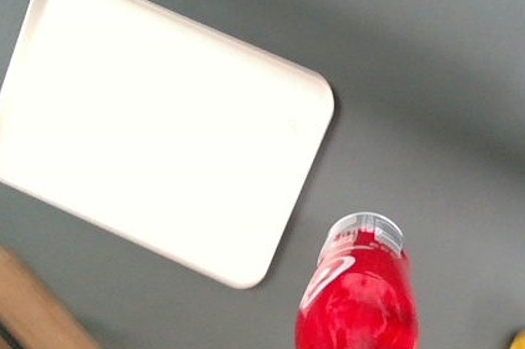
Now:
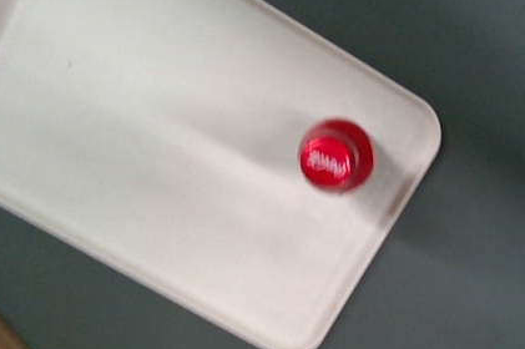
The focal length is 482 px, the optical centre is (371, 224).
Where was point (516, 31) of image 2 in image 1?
[381, 14]
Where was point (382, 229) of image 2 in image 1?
[303, 178]
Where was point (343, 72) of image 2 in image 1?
[258, 64]
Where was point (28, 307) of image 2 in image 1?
[55, 268]
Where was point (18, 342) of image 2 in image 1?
[50, 295]
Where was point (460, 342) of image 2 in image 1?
hidden
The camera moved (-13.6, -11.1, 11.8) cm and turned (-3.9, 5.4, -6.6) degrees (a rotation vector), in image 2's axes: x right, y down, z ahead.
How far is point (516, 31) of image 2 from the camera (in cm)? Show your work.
Match in image 1: (381, 14)
Lens distortion: small
With the camera's turn undone = (381, 14) rotated by (3.9, -5.4, 6.6) degrees = (362, -26)
Shift in x = 362 - 516 = -154 px
Pixels from centre = 362 - 371 = -9 px
Depth = (focal length × move right - pixels from centre × move ahead) / shift = (482 × (-13.6) - (-9) × 11.8) / (-154) = (-6555.2 - (-106.2)) / (-154) = -6449 / (-154) = 41.9 cm
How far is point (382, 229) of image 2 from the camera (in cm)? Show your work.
Match in image 1: (303, 178)
Lens distortion: small
With the camera's turn undone = (303, 178) rotated by (3.9, -5.4, 6.6) degrees = (263, 133)
Shift in x = 263 - 382 = -119 px
Pixels from centre = 263 - 371 = -108 px
Depth = (focal length × move right - pixels from centre × move ahead) / shift = (482 × (-13.6) - (-108) × 11.8) / (-119) = (-6555.2 - (-1274.4)) / (-119) = -5280.8 / (-119) = 44.4 cm
